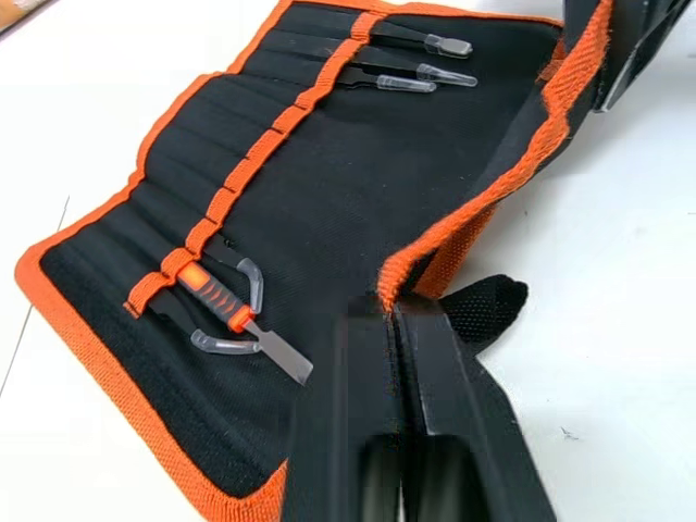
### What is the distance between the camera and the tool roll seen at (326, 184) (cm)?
It's roughly 17.1 cm from the lens.

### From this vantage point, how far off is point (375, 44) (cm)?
I'd estimate 20.6 cm.

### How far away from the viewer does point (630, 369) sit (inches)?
Around 4.3 in.

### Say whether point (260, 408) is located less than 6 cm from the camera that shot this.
no

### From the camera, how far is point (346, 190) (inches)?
Somewhere near 6.5 in.

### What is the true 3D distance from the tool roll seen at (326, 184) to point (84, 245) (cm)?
I get 11.9 cm.

